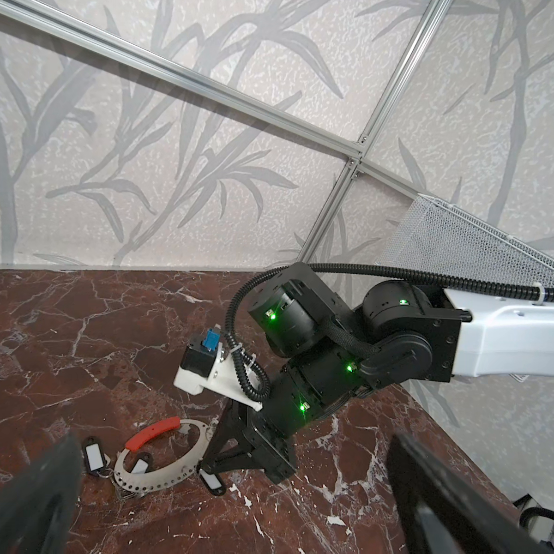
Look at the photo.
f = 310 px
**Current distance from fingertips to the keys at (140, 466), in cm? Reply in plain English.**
Roughly 36 centimetres.

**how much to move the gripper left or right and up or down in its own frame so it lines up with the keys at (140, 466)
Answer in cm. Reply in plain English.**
Move 12 centimetres to the left and 29 centimetres down.

